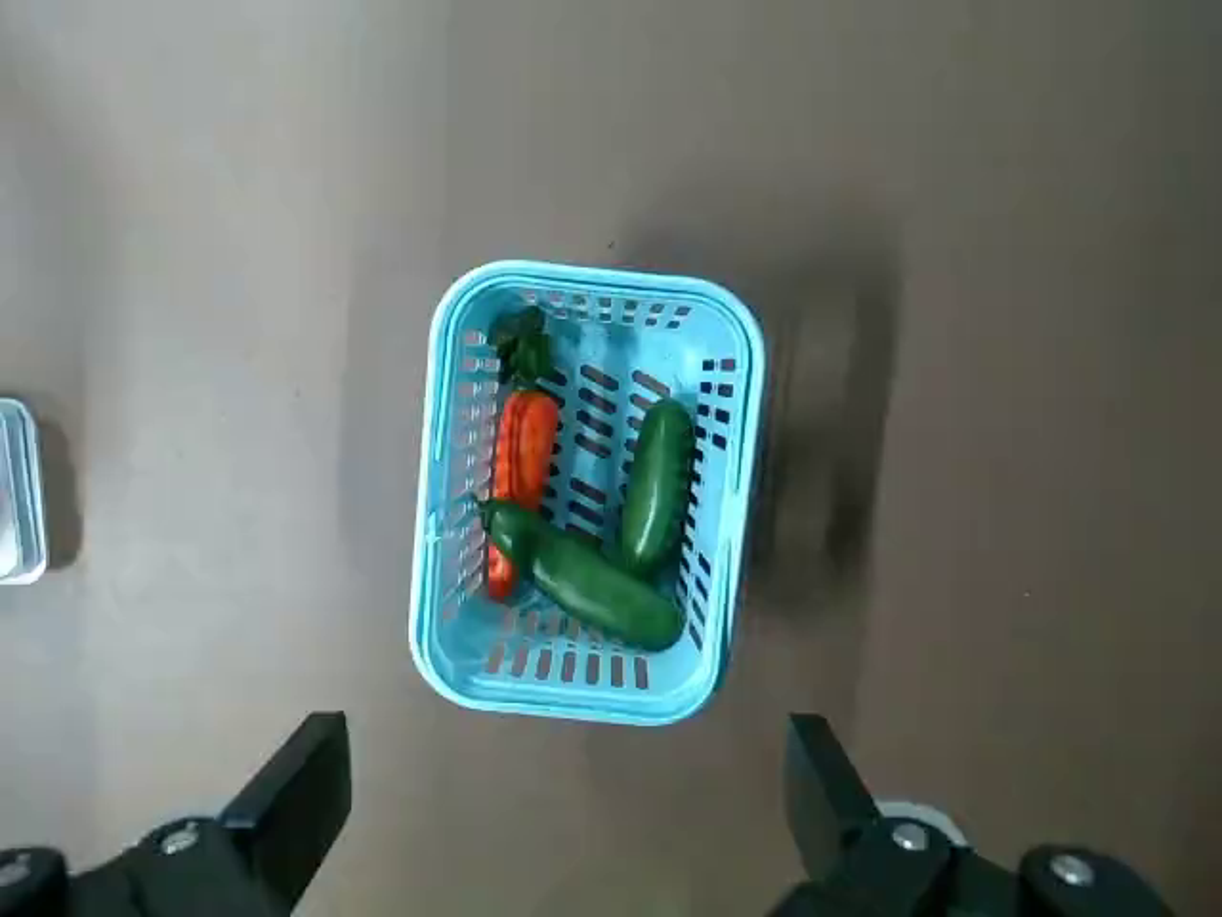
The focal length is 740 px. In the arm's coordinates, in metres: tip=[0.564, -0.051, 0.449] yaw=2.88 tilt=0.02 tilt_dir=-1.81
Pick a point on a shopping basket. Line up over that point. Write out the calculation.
Shopping basket: at (573, 490)
Where the gripper would land: (605, 476)
Error right in the picture: about -0.025 m
Error up in the picture: about -0.011 m
Picture right, in the arm's axes = (cos(yaw), sin(yaw)) = (cos(2.88), sin(2.88)) = (-0.966, 0.259)
Picture up, in the arm's axes = (-sin(yaw), cos(yaw)) = (-0.259, -0.966)
Move = error right * picture right + error up * picture up = -0.025 * (-0.966, 0.259) + (-0.011) * (-0.259, -0.966) = (0.027, 0.004) m
Goal = tip + move = (0.564, -0.051) + (0.027, 0.004) = (0.591, -0.047) m
Length of the move = sqrt(0.027^2 + 0.004^2) = 0.027 m
Lined up already (within 0.02 m)? 0.027 >= 0.02, so no
